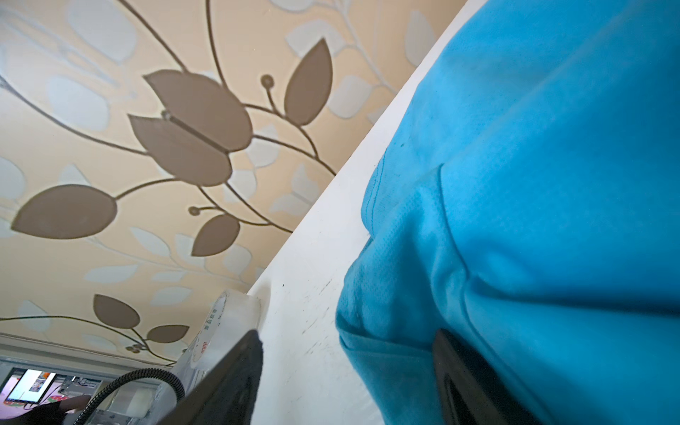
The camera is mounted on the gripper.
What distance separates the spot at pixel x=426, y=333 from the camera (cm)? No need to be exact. The camera is 10 centimeters from the spot at pixel x=426, y=333.
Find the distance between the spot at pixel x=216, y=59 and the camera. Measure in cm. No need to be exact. I'd say 31 centimeters.
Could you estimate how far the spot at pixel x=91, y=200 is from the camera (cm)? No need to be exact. The spot at pixel x=91, y=200 sits about 36 centimeters away.
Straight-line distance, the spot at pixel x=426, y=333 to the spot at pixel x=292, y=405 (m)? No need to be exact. About 0.15 meters apart.
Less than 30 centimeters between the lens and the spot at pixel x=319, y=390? yes
